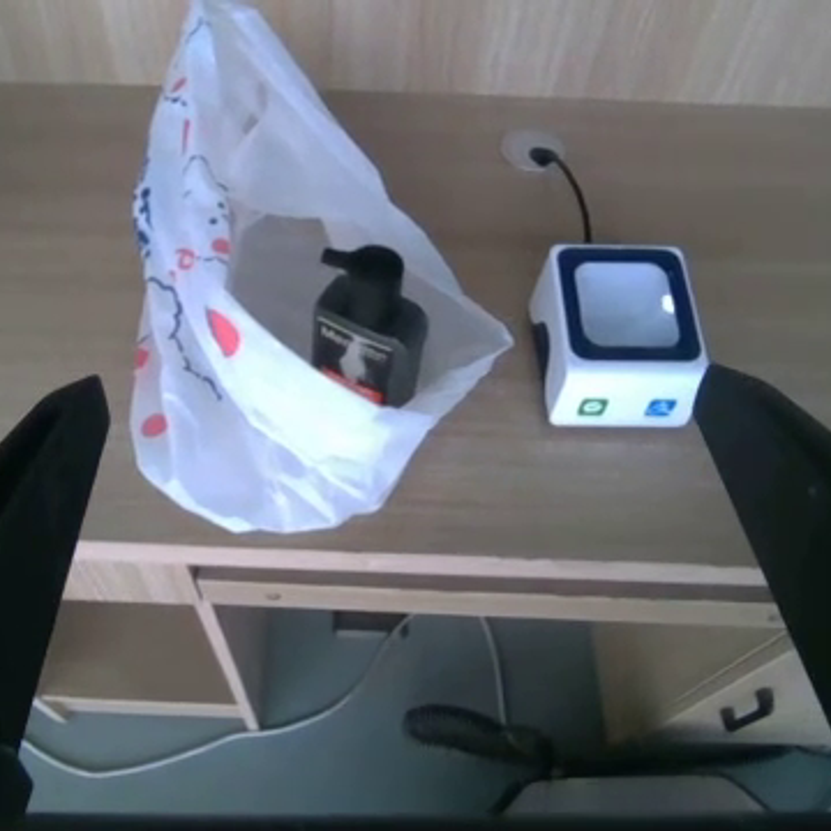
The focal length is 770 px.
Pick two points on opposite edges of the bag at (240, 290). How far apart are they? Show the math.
Physical size ≈ 22.5 cm
Opposite edges: (137, 372), (379, 183)
Size in pixels = √((379 − 137)² + (372 − 183)²) = 307 px
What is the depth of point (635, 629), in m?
1.006
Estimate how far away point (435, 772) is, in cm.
106.0
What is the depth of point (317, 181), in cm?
57.7
